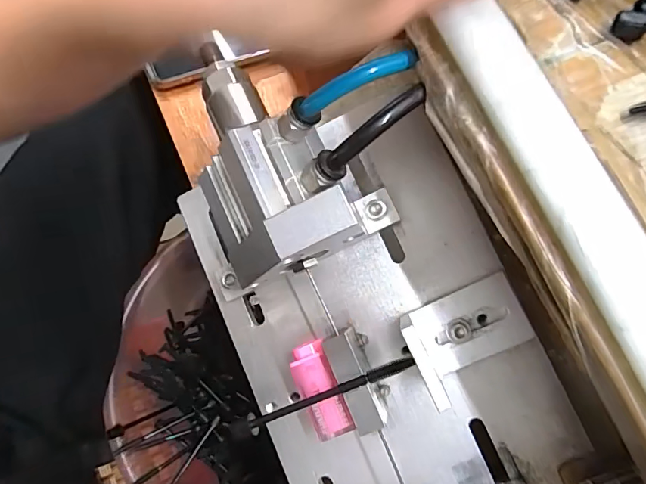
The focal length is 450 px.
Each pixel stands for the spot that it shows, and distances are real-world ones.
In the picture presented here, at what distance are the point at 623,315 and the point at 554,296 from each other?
0.072 ft

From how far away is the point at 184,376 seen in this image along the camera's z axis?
459mm

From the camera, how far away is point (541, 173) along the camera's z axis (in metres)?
0.160

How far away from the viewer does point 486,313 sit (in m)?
0.235

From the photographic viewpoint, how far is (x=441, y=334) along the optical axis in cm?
23.9

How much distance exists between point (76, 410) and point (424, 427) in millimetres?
304

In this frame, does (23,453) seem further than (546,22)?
Yes

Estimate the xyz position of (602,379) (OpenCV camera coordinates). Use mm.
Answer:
(101, 50, 161)

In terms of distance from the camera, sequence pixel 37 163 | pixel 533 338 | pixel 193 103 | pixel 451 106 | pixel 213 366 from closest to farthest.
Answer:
1. pixel 451 106
2. pixel 533 338
3. pixel 193 103
4. pixel 37 163
5. pixel 213 366

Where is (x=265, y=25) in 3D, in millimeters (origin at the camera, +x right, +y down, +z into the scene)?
(-17, -64, 131)

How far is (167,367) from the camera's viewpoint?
47.4 centimetres

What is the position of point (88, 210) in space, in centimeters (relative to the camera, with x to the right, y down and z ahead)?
(-22.6, -3.0, 43.1)

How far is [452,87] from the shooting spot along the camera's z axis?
18.0cm

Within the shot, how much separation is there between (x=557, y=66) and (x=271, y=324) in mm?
191

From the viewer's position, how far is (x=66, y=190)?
0.421 meters

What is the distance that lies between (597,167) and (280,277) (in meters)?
0.167

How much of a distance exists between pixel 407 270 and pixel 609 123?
117mm

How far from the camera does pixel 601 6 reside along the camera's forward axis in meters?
0.192

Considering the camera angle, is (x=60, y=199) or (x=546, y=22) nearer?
(x=546, y=22)

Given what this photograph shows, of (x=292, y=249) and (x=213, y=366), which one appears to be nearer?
(x=292, y=249)

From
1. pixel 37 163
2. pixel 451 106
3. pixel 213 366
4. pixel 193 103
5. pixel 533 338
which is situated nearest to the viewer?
pixel 451 106

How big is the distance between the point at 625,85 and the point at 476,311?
0.398 feet

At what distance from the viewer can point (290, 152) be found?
212 millimetres
